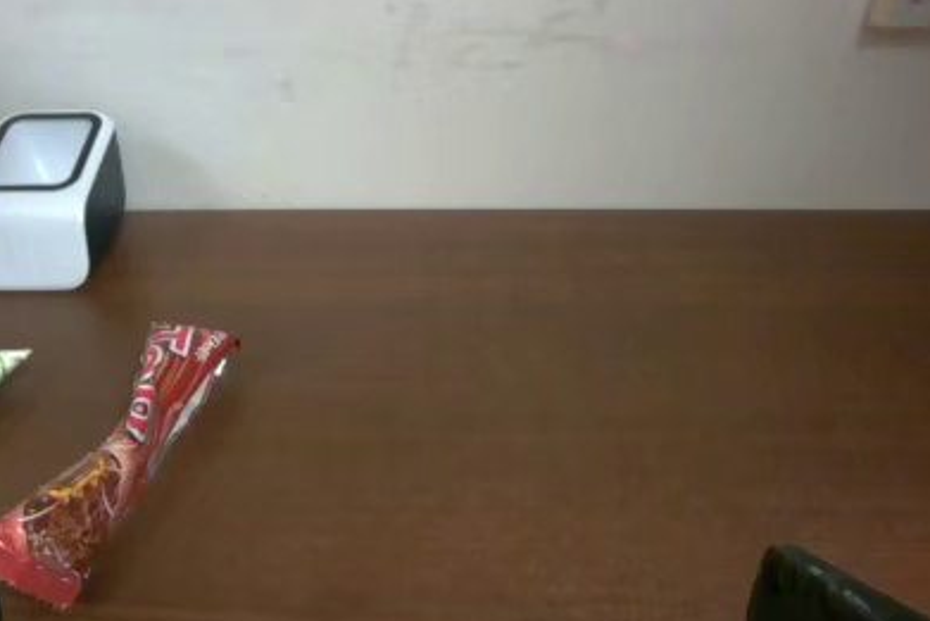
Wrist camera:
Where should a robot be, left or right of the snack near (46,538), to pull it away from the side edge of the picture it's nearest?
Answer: Right
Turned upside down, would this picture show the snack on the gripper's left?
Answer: No
